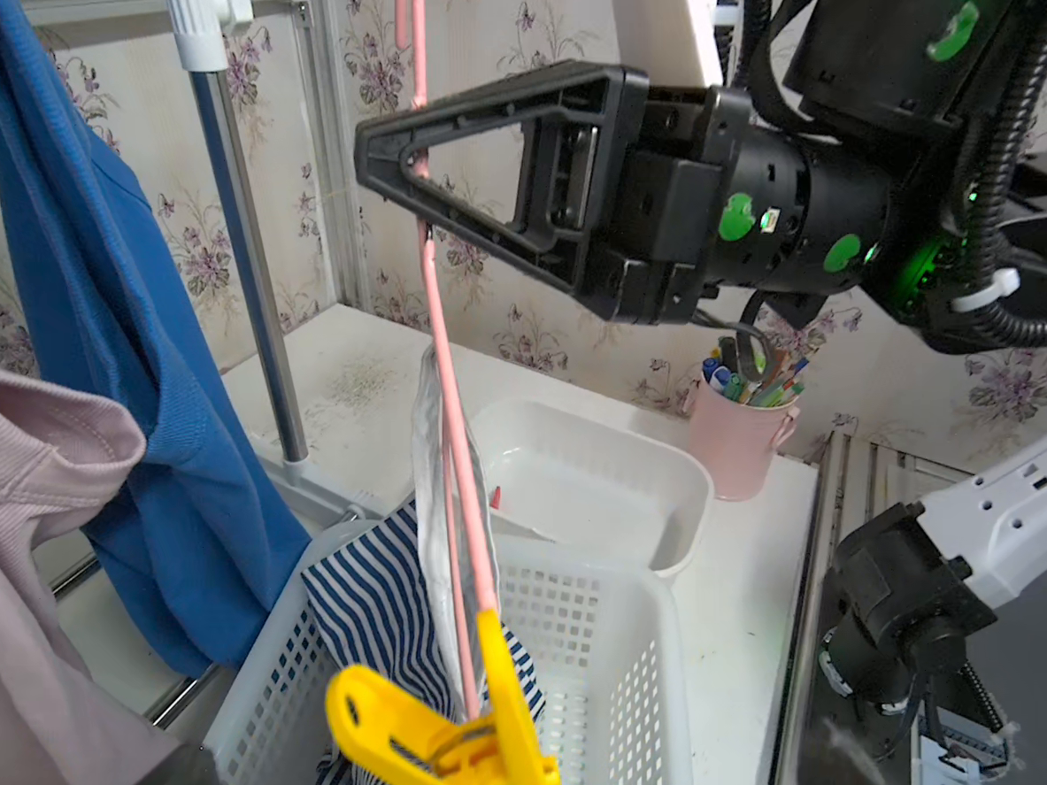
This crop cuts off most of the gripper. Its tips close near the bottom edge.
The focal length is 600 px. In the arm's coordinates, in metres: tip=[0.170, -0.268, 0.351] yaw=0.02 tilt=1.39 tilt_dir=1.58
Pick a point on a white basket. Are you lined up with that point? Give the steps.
White basket: at (592, 618)
Where the gripper would land if it went straight down: below the image
Gap right in the image ≈ 0.065 m
Gap up in the image ≈ 0.224 m
Image right, in the arm's axes = (cos(yaw), sin(yaw)) = (cos(0.02), sin(0.02)) = (1.000, 0.020)
Image up, in the arm's axes = (-sin(yaw), cos(yaw)) = (-0.020, 1.000)
Move = gap right · image right + gap up · image up = 0.065 · (1.000, 0.020) + 0.224 · (-0.020, 1.000) = (0.061, 0.225) m
New position = tip + move = (0.170, -0.268) + (0.061, 0.225) = (0.231, -0.043) m
Length of the move = √(0.061² + 0.225²) = 0.233 m
Lined up (within 0.02 m)? 0.233 ≥ 0.02, so no
